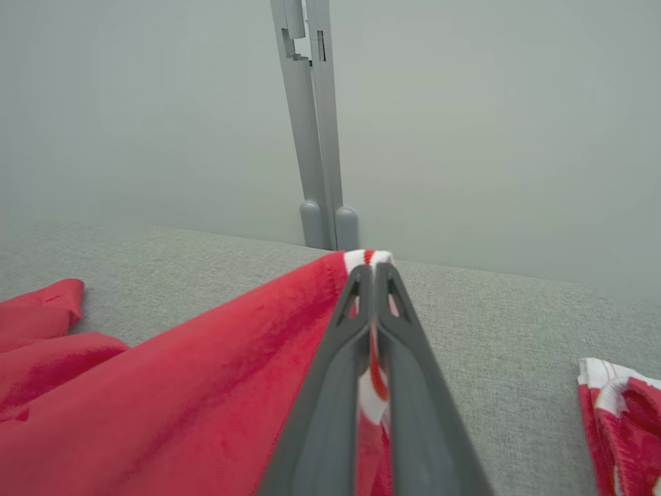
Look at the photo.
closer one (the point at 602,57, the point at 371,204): point at 602,57
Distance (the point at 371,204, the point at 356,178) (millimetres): 51
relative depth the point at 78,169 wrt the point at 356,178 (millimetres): 223
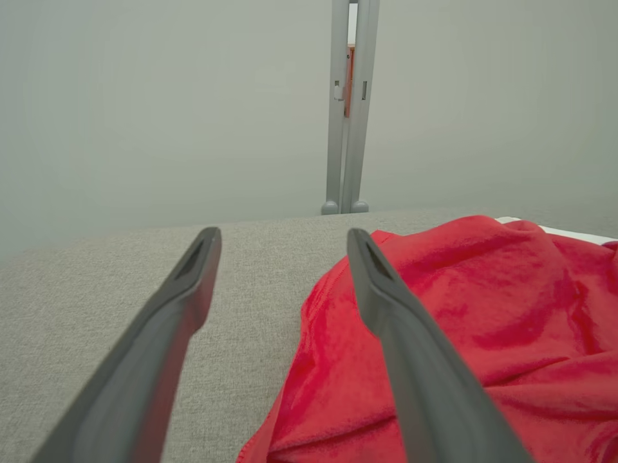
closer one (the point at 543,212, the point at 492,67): point at 543,212
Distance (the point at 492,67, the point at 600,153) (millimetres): 387
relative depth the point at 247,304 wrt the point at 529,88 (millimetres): -401
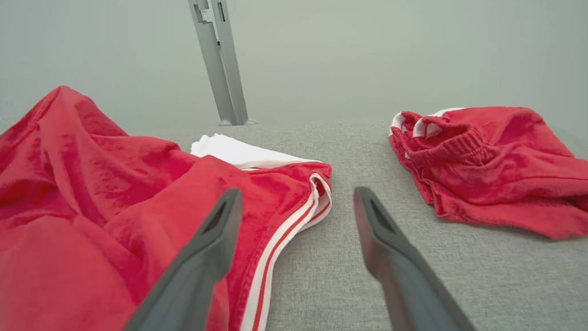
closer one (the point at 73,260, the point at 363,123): point at 73,260
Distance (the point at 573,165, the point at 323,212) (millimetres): 196
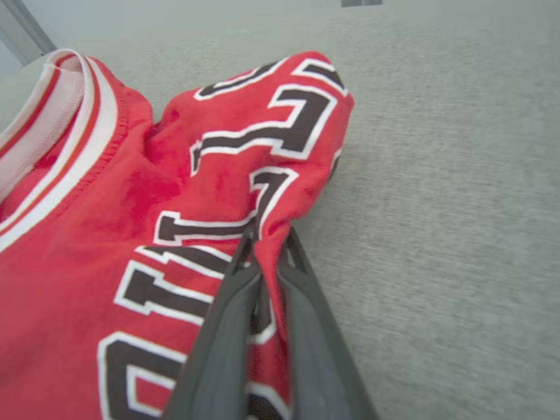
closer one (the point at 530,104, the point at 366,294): point at 366,294
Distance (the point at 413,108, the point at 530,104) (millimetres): 53
